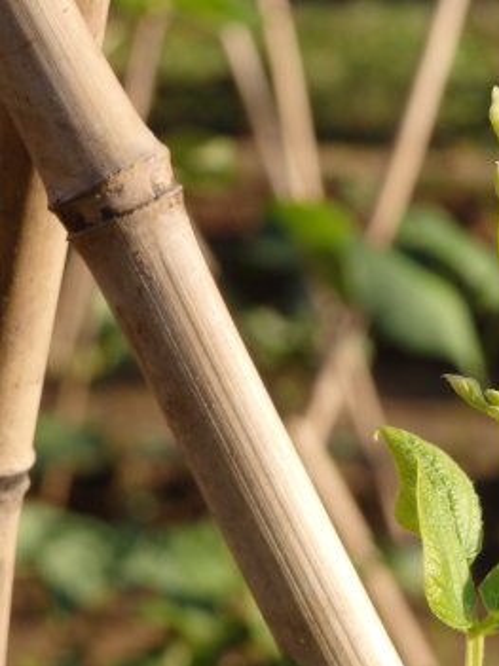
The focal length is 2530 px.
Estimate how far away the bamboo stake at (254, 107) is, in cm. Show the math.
Edges: (231, 22), (290, 195)
True size ~ 14.7 cm
Apparent size = sqrt((290 - 231)**2 + (195 - 22)**2) = 183 px
Depth = focal length * true size / apparent size = 2530 * 14.7 / 183 = 203.2 cm
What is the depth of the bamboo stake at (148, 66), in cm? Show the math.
Edges: (160, 0), (137, 110)
True size ~ 10.1 cm
Apparent size = sqrt((160 - 137)**2 + (110 - 0)**2) = 112 px
Depth = focal length * true size / apparent size = 2530 * 10.1 / 112 = 228.2 cm
